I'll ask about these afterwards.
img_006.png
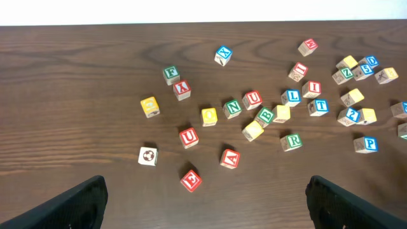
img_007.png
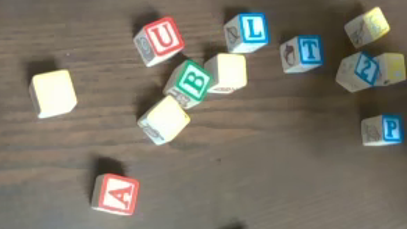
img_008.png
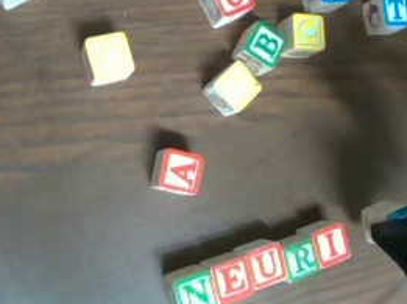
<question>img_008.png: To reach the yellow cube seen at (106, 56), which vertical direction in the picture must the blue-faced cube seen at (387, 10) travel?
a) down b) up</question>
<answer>a) down</answer>
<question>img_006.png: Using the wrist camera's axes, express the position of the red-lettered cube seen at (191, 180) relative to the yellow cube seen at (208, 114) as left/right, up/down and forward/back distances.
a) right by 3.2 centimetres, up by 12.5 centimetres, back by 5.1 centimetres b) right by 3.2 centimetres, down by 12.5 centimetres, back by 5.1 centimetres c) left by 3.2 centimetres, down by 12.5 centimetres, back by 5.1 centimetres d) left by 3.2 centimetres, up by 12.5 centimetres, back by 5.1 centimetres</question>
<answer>c) left by 3.2 centimetres, down by 12.5 centimetres, back by 5.1 centimetres</answer>
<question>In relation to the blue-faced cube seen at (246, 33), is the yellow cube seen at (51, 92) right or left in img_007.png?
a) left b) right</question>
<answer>a) left</answer>
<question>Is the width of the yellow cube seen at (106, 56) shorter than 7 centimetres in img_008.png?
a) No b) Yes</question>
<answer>b) Yes</answer>
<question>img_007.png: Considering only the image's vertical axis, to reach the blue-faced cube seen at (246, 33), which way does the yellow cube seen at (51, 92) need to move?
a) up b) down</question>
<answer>a) up</answer>
